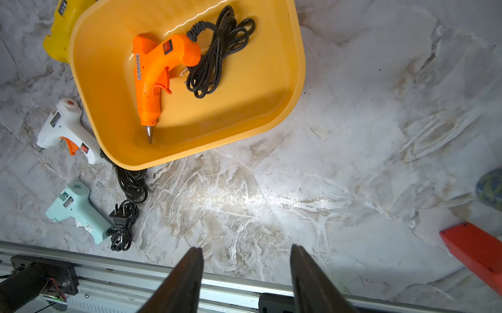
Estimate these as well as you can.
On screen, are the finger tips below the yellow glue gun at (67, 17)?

yes

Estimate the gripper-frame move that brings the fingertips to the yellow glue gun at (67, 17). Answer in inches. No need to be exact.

left 10, up 5 and forward 9

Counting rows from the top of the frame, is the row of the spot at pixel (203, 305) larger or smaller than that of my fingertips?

larger

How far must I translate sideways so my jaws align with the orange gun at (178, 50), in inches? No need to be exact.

left 3

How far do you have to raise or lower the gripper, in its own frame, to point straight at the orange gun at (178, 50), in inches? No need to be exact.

up 4

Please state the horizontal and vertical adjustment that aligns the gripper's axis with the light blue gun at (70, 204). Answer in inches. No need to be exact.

left 12 and down 5

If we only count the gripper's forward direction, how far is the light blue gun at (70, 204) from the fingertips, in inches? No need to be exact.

7

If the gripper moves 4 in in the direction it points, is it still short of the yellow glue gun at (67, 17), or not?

yes

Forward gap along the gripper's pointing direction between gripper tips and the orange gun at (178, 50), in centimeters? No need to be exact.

14

